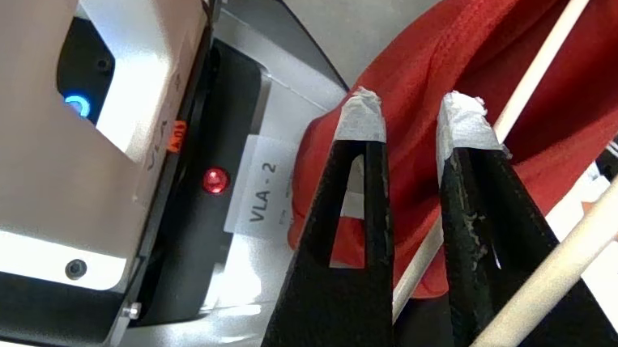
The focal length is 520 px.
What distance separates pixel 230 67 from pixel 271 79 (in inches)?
1.74

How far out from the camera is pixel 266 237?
52.1 cm

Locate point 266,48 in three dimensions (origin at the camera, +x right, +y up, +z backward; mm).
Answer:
(-45, 135, -561)

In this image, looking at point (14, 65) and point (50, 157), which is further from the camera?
point (50, 157)

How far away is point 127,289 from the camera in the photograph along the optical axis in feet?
1.07

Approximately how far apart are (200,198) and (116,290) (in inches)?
8.45

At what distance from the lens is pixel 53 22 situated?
14.1 centimetres

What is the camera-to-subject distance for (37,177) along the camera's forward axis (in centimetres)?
16.0

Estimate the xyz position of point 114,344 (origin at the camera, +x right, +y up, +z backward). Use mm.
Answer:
(-111, -99, -327)

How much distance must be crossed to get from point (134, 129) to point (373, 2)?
0.63m

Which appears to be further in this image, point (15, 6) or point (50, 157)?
point (50, 157)

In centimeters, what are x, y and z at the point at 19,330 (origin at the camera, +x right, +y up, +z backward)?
(-15.1, -8.2, -30.0)

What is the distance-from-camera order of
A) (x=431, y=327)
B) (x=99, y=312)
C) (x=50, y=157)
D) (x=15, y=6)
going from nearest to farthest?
(x=15, y=6) → (x=50, y=157) → (x=99, y=312) → (x=431, y=327)

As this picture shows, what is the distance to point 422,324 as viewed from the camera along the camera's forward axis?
0.47m

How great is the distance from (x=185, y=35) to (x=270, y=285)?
28.4cm

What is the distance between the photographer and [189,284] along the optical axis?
1.674 feet

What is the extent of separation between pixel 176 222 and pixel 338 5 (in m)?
0.47

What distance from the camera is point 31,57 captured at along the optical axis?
0.13 m

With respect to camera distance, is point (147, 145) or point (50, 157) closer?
point (50, 157)

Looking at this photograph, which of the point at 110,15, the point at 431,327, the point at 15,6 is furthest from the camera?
the point at 431,327

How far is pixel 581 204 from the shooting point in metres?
0.48

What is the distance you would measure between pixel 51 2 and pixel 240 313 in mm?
406

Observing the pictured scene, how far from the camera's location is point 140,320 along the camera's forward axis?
499 mm
